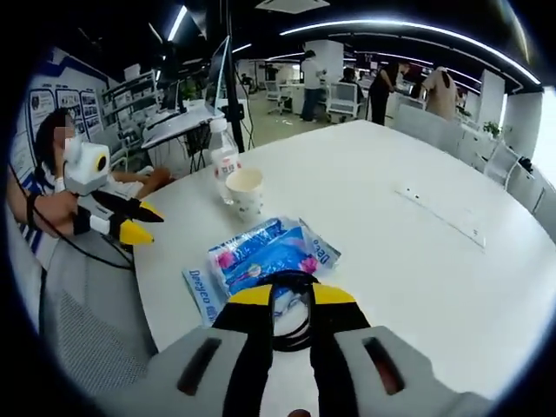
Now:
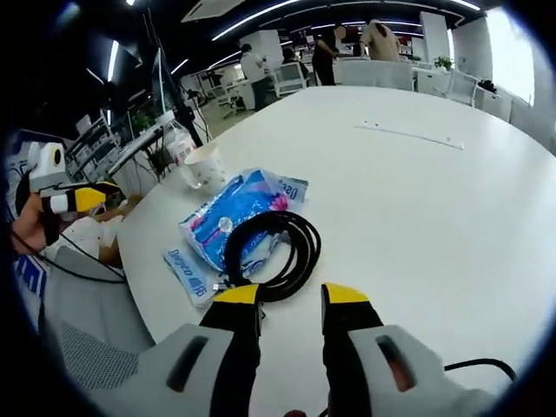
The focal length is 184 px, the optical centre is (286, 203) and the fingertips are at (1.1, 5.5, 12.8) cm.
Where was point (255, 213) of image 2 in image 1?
[285, 267]
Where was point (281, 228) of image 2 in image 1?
[303, 290]
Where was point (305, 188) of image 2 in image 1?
[336, 259]
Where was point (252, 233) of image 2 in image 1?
[277, 286]
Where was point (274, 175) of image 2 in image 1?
[311, 233]
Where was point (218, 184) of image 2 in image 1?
[253, 215]
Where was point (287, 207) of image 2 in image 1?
[315, 271]
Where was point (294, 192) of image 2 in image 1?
[326, 258]
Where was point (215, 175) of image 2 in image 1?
[253, 207]
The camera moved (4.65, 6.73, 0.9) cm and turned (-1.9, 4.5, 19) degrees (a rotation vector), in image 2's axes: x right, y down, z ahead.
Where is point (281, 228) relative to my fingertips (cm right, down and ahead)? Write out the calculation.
Match in image 1: (303, 290)
Lens distortion: too large to triangulate
Estimated depth ≈ 22.0 cm
Right of the camera = (x - centre x) * depth / focal length = (281 - 286) * 22.0 / 184 = -0.6 cm
Down from the camera = (y - centre y) * depth / focal length = (228 - 203) * 22.0 / 184 = 3.0 cm
Offset = (right, down, depth) - fingertips = (-0.6, 3.0, 22.0) - (1.1, 5.5, 12.8) = (-1.7, -2.5, 9.2) cm
Is that point where the fingertips would close? no
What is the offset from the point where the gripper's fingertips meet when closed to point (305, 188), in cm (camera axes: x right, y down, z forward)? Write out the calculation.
Match in image 1: (336, 259)
Lens distortion: small
With the camera's turn undone = (336, 259) rotated by (1.9, -4.5, -19) degrees = (335, 235)
Parallax in y = 235 - 188 = 47 px
Pixels from centre = 235 - 203 = 32 px
Depth = (focal length * move down - pixels from centre * move ahead) / parallax = (184 * 6.73 - 32 * 0.9) / 47 = (1238.32 - 28.8) / 47 = 1209.52 / 47 = 25.7 cm
Right of the camera = (x - centre x) * depth / focal length = (305 - 286) * 25.7 / 184 = 2.7 cm
Down from the camera = (y - centre y) * depth / focal length = (188 - 203) * 25.7 / 184 = -2.1 cm
Offset = (right, down, depth) - fingertips = (2.7, -2.1, 25.7) - (1.1, 5.5, 12.8) = (1.6, -7.6, 12.9) cm
Is that point where the fingertips would close? no
